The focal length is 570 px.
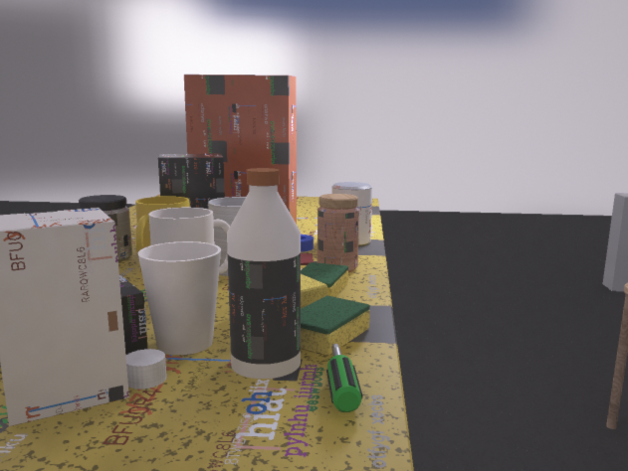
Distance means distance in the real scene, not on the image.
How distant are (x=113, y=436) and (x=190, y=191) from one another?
0.537 metres

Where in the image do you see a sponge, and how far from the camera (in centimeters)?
(331,323), 59.8 centimeters

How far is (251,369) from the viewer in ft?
1.779

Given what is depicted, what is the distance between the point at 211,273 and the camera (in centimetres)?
58.6

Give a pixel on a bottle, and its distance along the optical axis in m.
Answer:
[264,281], 0.521 m

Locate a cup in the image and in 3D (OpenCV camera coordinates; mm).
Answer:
(181, 293), at (-130, 57, 572)

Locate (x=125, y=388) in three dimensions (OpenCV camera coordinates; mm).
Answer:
(-163, 133, 505)

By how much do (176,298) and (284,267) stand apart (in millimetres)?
123

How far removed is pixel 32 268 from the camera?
0.450 meters

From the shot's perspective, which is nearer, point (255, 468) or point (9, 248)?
point (255, 468)

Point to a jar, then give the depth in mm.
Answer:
[338, 230], 857 mm

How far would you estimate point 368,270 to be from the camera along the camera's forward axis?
895 mm

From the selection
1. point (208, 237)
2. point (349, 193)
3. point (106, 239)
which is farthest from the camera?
point (349, 193)

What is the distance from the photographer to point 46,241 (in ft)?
1.479

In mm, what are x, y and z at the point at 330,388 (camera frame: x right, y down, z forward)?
(15, 132, 495)

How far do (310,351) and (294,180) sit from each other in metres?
0.560

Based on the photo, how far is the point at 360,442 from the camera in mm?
438

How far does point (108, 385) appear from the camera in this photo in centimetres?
49.7

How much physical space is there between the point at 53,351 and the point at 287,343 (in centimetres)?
19.8

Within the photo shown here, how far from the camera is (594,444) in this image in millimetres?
1631

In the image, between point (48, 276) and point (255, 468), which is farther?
point (48, 276)
